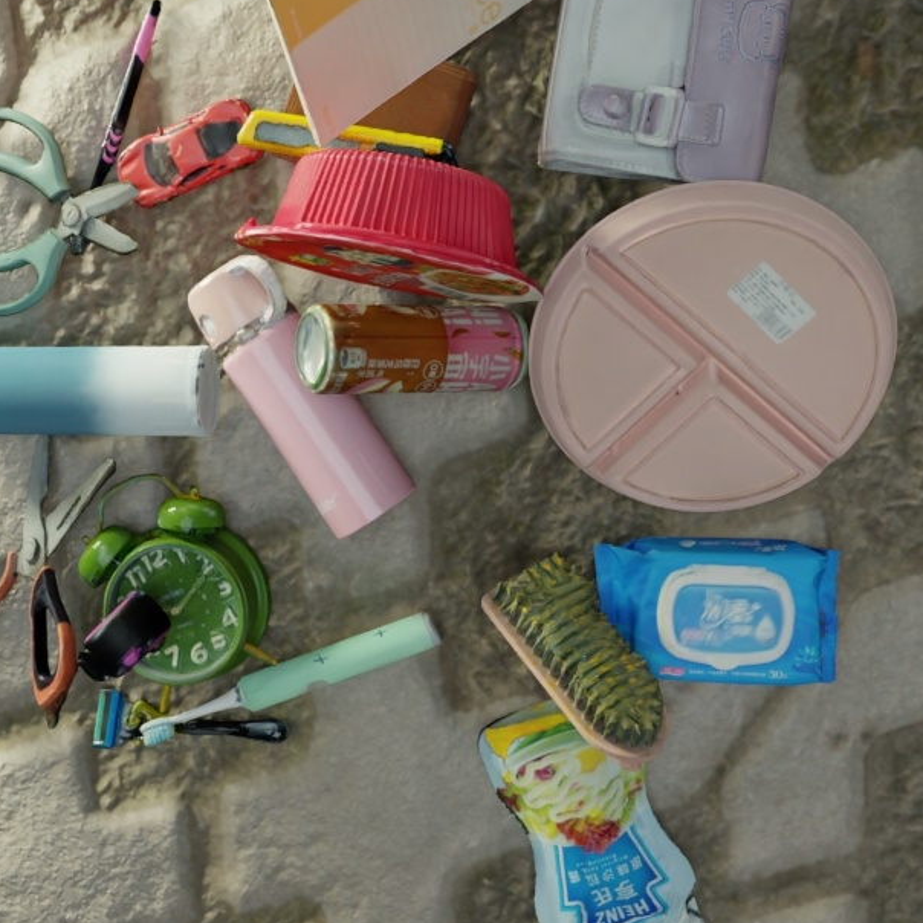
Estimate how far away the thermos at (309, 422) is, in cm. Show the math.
Edges: (214, 269), (378, 517)
True size across the view: about 20.1 cm
Size in the image = sqrt((378 - 214)^2 + (517 - 269)^2) = 297 px
Focal length: about 1400 px
Distance from the camera = focal length * true size / size in the image = 1400 * 20.1 / 297 = 94.7 cm
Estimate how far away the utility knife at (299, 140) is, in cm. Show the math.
Edges: (240, 128), (455, 159)
True size across the view: about 14.5 cm
Size in the image = sqrt((455 - 240)^2 + (159 - 128)^2) = 217 px
Distance from the camera = focal length * true size / size in the image = 1400 * 14.5 / 217 = 93.5 cm
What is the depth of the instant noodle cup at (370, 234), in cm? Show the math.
Edges: (237, 231), (539, 292)
True size across the view: about 19.3 cm
Size in the image = sqrt((539 - 237)^2 + (292 - 231)^2) = 308 px
Distance from the camera = focal length * true size / size in the image = 1400 * 19.3 / 308 = 87.7 cm
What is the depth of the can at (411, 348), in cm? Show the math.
Edges: (294, 348), (526, 348)
True size across the view: about 15.1 cm
Size in the image = 526 - 294 = 232 px
Distance from the camera = focal length * true size / size in the image = 1400 * 15.1 / 232 = 91.1 cm
